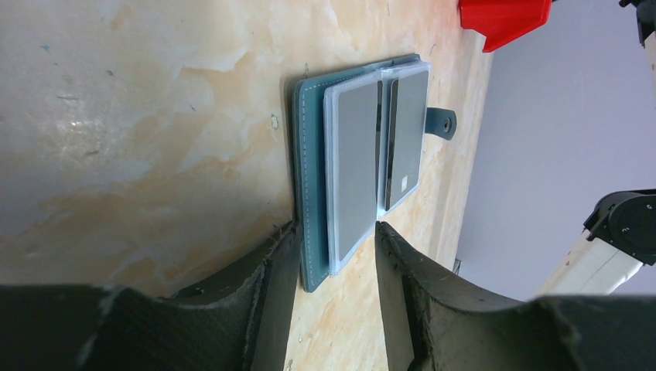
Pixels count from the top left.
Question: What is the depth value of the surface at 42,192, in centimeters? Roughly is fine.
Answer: That's 7 cm.

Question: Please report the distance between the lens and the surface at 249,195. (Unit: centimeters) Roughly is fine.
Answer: Depth: 12 cm.

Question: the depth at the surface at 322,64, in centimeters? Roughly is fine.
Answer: About 15 cm from the camera.

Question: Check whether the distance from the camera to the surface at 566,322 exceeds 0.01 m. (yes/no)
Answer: yes

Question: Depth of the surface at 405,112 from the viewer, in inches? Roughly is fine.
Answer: It's 8 in away.

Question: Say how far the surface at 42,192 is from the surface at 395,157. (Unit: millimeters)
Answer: It comes to 177 mm.

